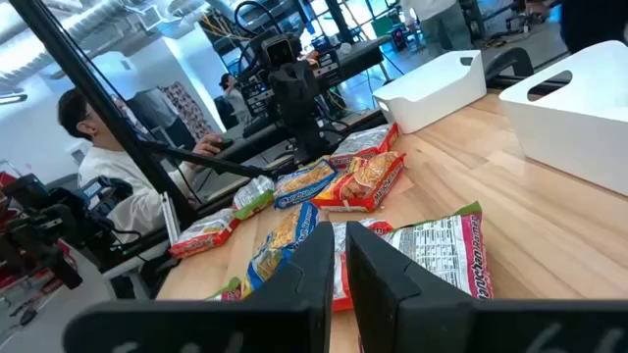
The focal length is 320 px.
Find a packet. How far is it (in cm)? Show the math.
Location: (206, 235)
Edges: (168, 250), (238, 219)
Size in the image = √((238 − 168)² + (250 − 219)²) = 77 px
True size ≈ 14.6 cm
Distance = focal length × true size ÷ size in the image = 320 × 14.6 ÷ 77 = 60.7 cm
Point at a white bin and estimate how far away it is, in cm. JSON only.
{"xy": [408, 108], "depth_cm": 59.1}
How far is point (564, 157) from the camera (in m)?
0.322
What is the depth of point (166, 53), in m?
4.446
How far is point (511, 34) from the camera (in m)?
3.743
